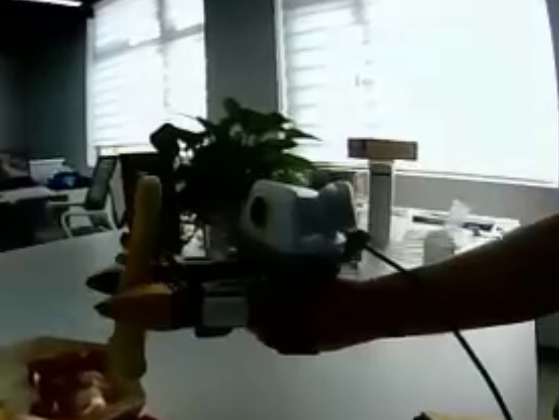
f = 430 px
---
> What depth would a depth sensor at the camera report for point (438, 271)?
0.32 m.
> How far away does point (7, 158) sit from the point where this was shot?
2.76 m.
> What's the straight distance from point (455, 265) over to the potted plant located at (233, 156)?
0.66 m.
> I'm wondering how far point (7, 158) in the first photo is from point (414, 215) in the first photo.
2.87 m.
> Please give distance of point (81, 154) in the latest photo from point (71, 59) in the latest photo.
1.05 m.
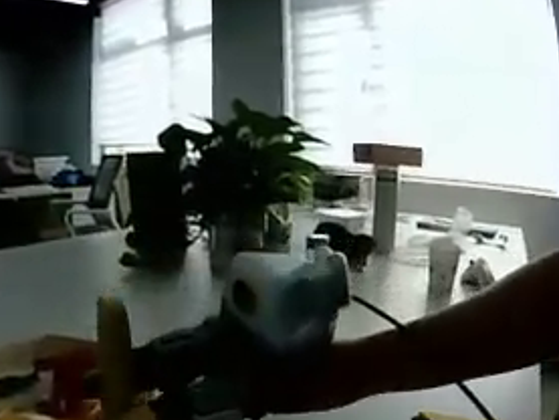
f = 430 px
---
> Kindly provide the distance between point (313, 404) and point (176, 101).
3.25 m.
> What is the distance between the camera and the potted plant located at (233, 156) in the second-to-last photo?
0.91 m.
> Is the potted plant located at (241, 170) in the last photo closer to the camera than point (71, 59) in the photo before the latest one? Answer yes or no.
Yes.
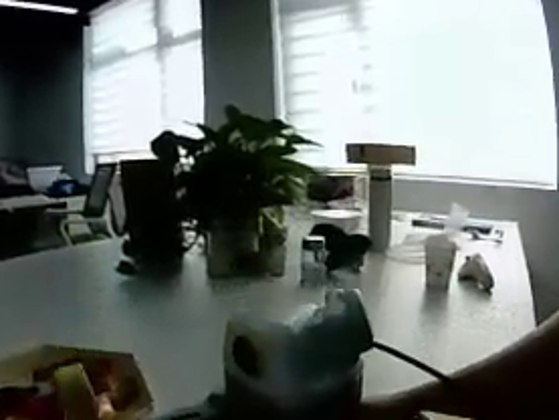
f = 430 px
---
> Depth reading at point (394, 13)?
2.23 m.
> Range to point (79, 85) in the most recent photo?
3.80 m.
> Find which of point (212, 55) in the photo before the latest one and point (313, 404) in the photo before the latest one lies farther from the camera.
Point (212, 55) in the photo before the latest one.
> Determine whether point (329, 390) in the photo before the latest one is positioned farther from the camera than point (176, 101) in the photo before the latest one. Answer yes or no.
No.
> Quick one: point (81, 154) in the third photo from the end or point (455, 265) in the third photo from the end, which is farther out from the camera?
Point (81, 154) in the third photo from the end.
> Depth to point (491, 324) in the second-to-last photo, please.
0.28 m.
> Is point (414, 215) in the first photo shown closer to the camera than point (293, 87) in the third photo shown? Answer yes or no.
Yes.
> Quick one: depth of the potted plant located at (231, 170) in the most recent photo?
0.90 m.
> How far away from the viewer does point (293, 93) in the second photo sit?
2.67 m.
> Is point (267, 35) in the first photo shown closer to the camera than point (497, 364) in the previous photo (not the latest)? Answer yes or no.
No.
